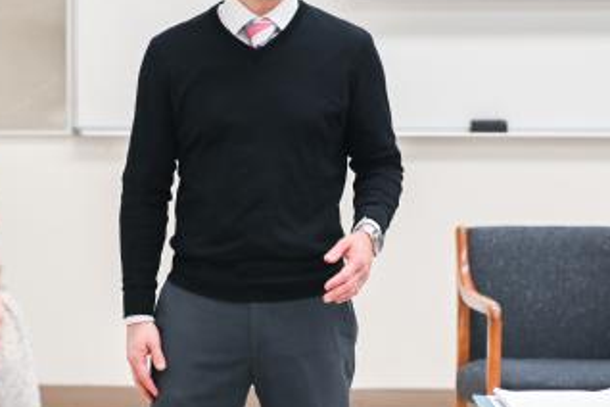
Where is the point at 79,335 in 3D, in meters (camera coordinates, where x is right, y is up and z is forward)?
(-0.79, -0.46, 6.33)

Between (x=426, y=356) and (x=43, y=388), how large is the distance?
136cm

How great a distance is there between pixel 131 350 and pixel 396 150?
66 centimetres

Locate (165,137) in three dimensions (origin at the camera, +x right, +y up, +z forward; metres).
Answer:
(-0.27, 0.13, 3.57)

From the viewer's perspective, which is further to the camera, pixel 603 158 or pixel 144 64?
pixel 603 158

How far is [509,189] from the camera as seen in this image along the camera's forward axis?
633 cm

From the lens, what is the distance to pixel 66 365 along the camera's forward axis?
6.34 metres

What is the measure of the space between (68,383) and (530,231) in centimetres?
183

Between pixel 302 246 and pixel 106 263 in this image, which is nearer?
pixel 302 246

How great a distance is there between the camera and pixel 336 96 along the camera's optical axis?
351 cm

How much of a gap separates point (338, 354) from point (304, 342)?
8cm

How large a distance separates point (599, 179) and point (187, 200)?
10.1 ft

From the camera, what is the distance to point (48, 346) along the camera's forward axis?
634 cm

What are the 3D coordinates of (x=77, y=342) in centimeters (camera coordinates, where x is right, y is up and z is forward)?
(-80, -49, 633)

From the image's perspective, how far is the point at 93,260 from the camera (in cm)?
631

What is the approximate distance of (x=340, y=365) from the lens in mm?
3483

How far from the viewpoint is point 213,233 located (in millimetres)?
3465

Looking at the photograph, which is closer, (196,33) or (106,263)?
(196,33)

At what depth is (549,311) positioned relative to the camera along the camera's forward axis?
5386mm

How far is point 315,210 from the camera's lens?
3505mm

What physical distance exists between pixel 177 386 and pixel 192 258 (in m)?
0.25
